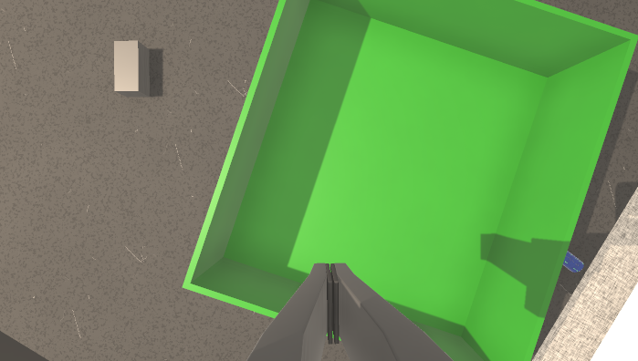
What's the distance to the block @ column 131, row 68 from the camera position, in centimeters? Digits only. 30.7
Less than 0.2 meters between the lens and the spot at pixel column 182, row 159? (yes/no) no
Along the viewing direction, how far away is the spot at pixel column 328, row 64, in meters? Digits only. 0.328
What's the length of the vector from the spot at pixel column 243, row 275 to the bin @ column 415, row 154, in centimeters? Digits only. 21.5
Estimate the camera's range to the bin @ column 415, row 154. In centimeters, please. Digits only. 32.8
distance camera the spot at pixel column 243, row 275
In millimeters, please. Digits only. 290
